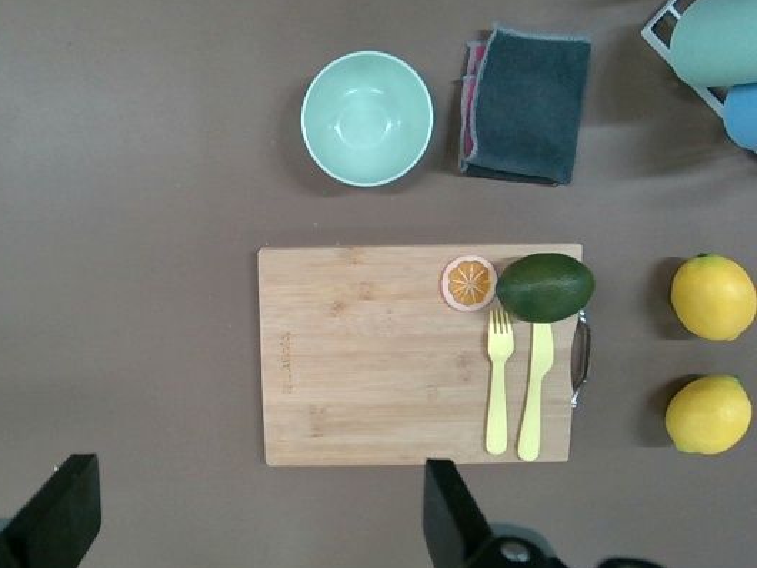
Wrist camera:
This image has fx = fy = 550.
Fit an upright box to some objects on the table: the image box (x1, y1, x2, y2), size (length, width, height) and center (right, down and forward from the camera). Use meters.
folded dark cloth: [458, 26, 591, 184], [0.139, 0.115, 0.042], [0.139, -0.171, 0.548] m
yellow lemon: [666, 375, 753, 454], [0.071, 0.068, 0.058], [0.326, 0.128, 0.617] m
mint green bowl: [301, 51, 433, 187], [0.118, 0.116, 0.050], [-0.013, -0.155, 0.530] m

